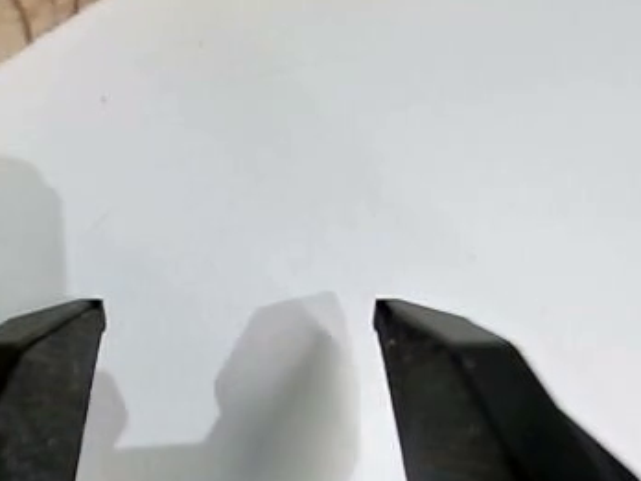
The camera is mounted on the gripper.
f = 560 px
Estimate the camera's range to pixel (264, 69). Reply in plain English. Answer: 143 mm.
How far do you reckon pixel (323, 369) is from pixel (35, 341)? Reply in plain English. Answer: Roughly 63 mm.
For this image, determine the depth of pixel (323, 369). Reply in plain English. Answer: Roughly 118 mm.
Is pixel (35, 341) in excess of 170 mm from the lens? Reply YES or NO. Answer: NO
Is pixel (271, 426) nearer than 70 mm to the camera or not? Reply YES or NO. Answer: NO
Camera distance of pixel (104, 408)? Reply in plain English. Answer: The camera is 102 mm from pixel (104, 408).
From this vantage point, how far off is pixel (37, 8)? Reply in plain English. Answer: Pixel (37, 8) sits about 120 mm away.
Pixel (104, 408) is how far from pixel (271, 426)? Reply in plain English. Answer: Somewhere around 33 mm.
